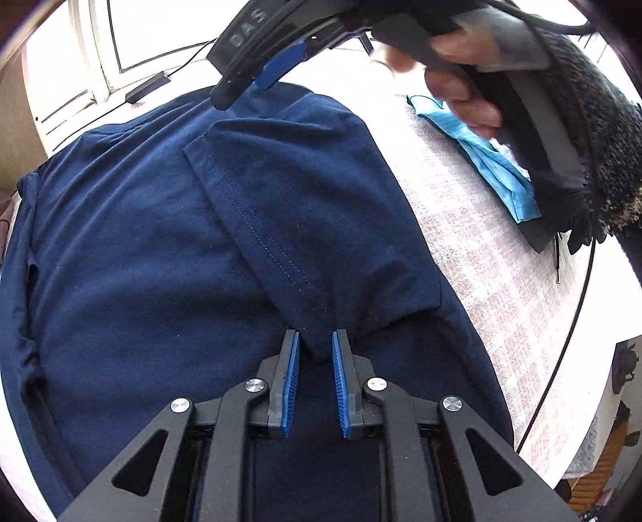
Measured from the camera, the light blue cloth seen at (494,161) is 20.0 centimetres away.
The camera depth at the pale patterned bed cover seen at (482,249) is 17.7 centimetres.
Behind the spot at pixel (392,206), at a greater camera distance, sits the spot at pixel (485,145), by 4.7 centimetres.
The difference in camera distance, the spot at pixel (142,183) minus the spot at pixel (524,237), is -4.7 centimetres.
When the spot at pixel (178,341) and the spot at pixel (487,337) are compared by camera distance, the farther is the spot at pixel (487,337).
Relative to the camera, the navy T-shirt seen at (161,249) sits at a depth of 13.8 centimetres.
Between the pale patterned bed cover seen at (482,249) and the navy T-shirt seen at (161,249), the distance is 24.4 centimetres.
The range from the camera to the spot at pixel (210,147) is 16.6 centimetres.
